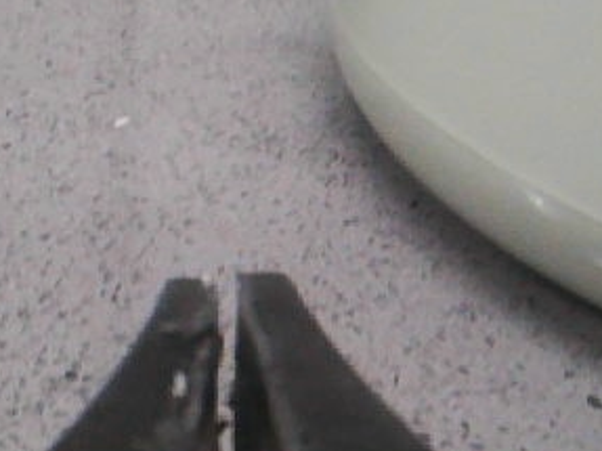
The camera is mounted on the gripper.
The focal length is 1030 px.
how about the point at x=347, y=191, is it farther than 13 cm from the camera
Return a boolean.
True
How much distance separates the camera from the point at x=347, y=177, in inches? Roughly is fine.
Roughly 11 in.
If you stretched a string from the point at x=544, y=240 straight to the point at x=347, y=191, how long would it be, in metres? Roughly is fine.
Roughly 0.07 m.
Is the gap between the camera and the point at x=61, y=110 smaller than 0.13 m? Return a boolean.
False
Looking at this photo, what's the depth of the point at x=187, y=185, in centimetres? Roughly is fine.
Roughly 26 cm.
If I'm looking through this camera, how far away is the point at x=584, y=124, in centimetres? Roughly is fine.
Roughly 20 cm.
